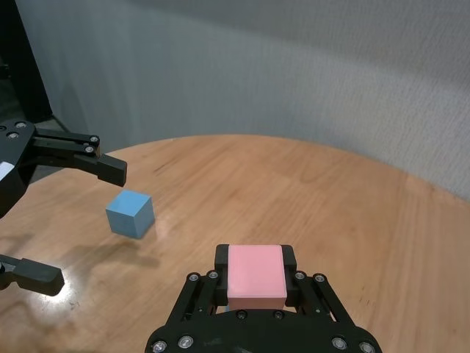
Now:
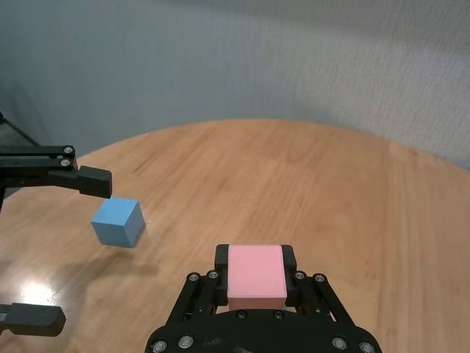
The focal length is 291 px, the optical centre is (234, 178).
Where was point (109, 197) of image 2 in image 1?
[122, 186]
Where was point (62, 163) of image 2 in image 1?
[87, 149]
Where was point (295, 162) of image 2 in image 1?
[308, 183]
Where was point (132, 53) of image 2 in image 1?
[172, 65]
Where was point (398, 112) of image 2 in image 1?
[419, 146]
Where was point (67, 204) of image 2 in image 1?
[89, 192]
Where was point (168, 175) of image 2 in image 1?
[184, 179]
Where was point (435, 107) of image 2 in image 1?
[457, 144]
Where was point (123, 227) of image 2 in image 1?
[133, 218]
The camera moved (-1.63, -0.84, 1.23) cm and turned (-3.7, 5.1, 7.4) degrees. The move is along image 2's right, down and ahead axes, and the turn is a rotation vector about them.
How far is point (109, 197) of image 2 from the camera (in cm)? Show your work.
In image 1: (122, 186)
Lens distortion: small
With the camera's turn undone = (122, 186) rotated by (3.7, -5.1, -7.4) degrees = (92, 184)
Disparity in x = 92 - 109 = -17 px
Pixels from centre = 92 - 234 = -142 px
Depth = (focal length * move right - pixels from centre * move ahead) / disparity = (291 * (-1.63) - (-142) * 1.23) / (-17) = (-474.33 - (-174.66)) / (-17) = -299.67 / (-17) = 17.6 cm
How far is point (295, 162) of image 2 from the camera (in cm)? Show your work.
In image 1: (308, 183)
Lens distortion: small
With the camera's turn undone = (308, 183) rotated by (3.7, -5.1, -7.4) degrees = (280, 157)
Disparity in x = 280 - 295 = -15 px
Pixels from centre = 280 - 234 = 46 px
Depth = (focal length * move right - pixels from centre * move ahead) / disparity = (291 * (-1.63) - 46 * 1.23) / (-15) = (-474.33 - 56.58) / (-15) = -530.91 / (-15) = 35.4 cm
